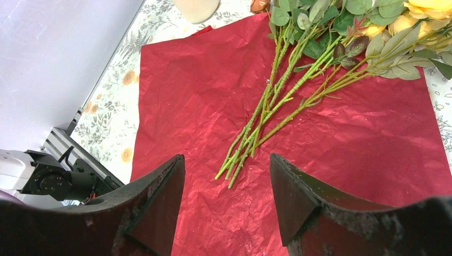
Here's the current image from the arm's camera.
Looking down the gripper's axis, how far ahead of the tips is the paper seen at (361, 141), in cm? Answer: 11.6 centimetres
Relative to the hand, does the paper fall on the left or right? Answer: right
